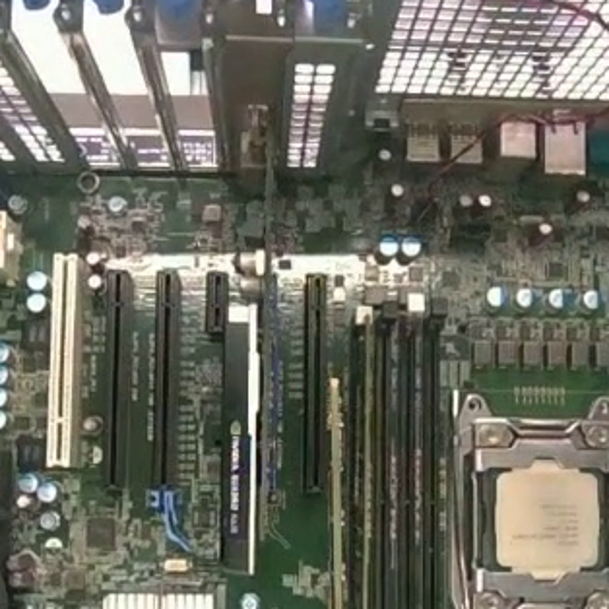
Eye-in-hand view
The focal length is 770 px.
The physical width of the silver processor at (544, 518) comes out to 4.4 centimeters.
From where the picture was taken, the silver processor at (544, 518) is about 31.4 centimeters away.
